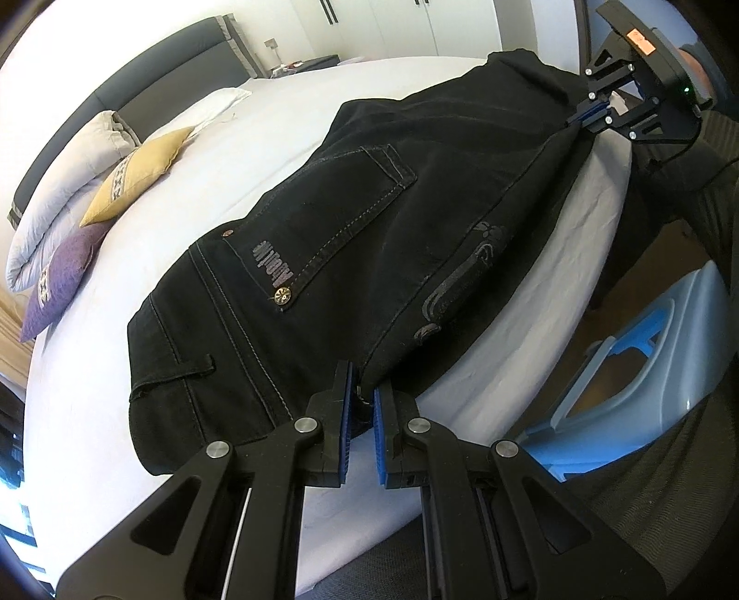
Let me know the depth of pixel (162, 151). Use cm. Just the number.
67.5

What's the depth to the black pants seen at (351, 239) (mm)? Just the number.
162

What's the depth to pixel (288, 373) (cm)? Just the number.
13.8

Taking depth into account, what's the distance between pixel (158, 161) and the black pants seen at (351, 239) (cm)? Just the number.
88.1

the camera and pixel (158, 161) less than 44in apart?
Yes

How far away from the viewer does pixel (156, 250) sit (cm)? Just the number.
38.3

